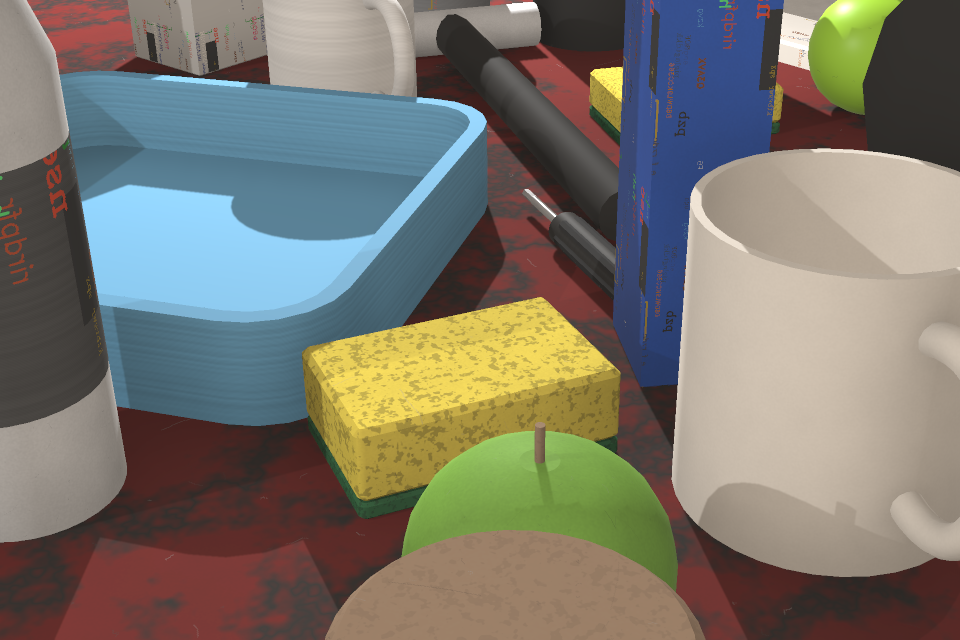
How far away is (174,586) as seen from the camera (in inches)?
14.64

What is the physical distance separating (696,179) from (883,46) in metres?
0.07

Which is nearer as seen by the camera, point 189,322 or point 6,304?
point 6,304

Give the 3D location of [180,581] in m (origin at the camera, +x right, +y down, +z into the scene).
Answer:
(-0.086, 0.075, 0.374)

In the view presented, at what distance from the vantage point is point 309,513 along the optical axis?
40.1 centimetres

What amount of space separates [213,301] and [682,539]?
22.4 centimetres

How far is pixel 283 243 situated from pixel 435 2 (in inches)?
12.06

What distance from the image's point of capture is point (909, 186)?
39.8 centimetres

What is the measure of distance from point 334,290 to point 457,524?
15.7cm

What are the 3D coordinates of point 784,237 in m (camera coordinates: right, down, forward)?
(0.097, -0.026, 0.416)

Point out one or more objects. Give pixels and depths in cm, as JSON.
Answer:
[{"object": "tray", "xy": [260, 228], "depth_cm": 58.0}, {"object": "sponge", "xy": [450, 395], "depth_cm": 40.0}]

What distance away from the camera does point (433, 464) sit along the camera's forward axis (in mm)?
398

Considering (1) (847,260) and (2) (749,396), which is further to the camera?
(1) (847,260)

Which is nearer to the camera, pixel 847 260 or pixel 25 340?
pixel 25 340

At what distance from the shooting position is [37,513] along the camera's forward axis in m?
0.39

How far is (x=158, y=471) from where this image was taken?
1.384ft

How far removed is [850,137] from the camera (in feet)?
2.22

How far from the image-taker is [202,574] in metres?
0.38
